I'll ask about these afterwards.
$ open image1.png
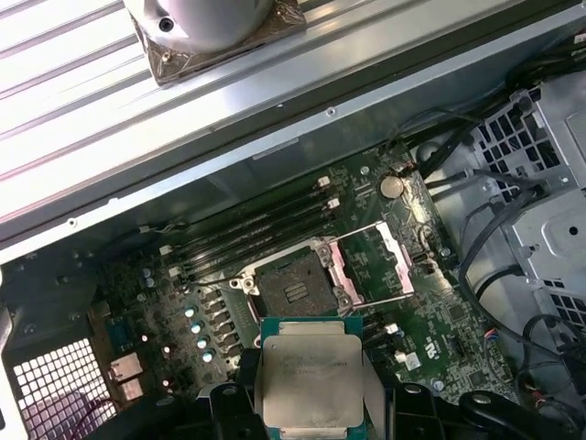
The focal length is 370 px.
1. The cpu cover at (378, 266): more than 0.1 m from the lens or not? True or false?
true
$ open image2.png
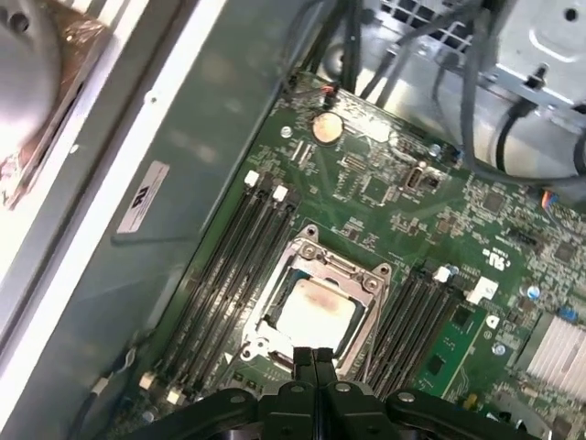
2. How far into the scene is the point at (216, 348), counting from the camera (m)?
0.246 m
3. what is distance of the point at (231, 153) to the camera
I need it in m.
0.221 m
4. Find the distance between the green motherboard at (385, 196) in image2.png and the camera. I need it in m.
0.245 m
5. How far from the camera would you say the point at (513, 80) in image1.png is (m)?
0.274 m
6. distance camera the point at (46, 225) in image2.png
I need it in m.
0.098 m
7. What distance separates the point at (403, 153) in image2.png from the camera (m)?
0.246 m
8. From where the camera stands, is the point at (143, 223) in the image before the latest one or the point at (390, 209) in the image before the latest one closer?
the point at (143, 223) in the image before the latest one
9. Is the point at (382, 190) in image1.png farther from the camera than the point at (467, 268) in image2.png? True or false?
true
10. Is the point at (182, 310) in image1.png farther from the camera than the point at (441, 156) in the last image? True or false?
true
